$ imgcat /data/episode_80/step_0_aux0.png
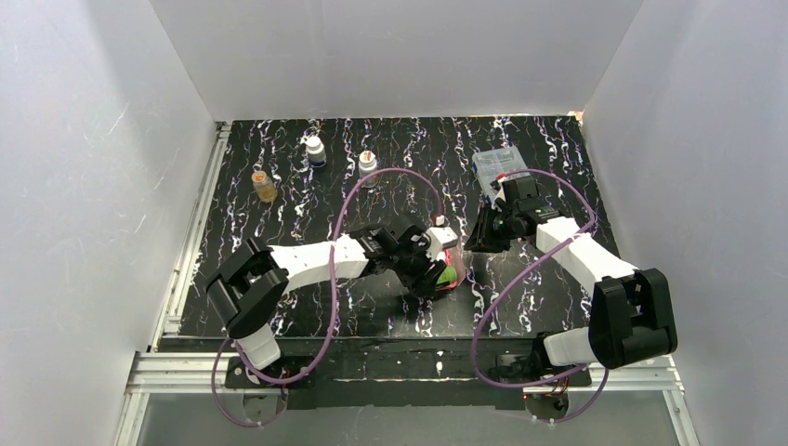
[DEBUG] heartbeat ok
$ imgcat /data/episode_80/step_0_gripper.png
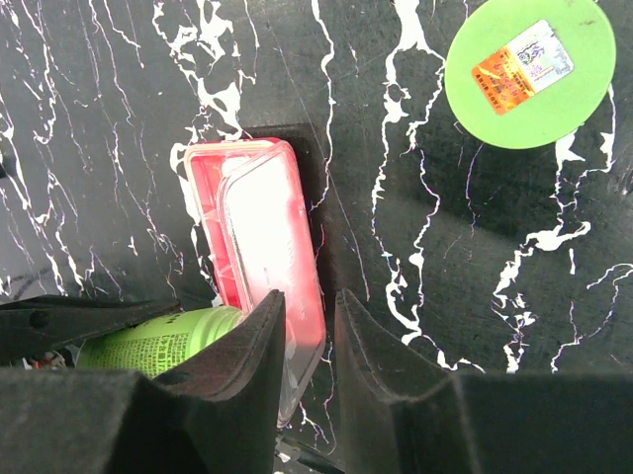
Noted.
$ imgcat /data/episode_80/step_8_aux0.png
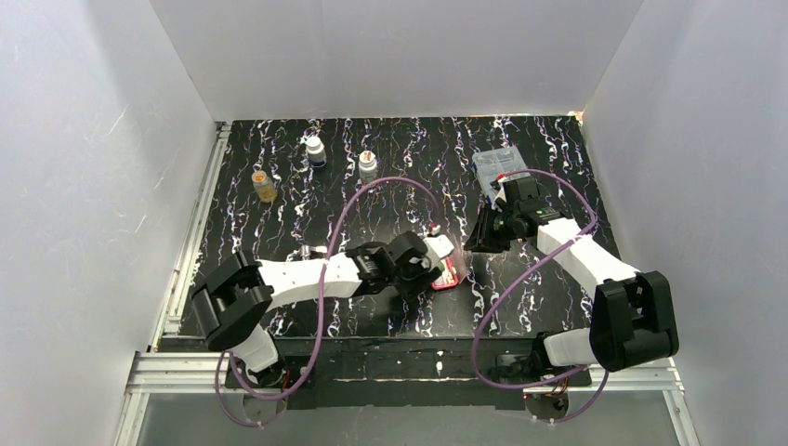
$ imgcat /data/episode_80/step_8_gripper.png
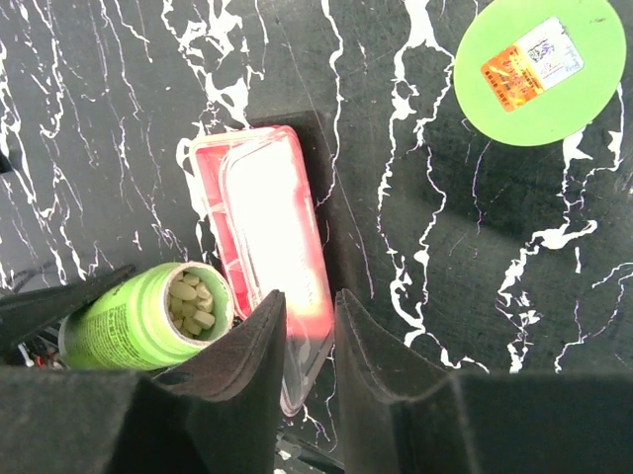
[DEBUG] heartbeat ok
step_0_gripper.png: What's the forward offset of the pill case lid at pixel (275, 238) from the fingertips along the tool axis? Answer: 1.9 inches.
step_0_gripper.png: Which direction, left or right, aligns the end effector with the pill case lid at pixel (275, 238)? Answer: Left.
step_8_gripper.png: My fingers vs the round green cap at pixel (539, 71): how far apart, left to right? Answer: Right 2.9 inches.
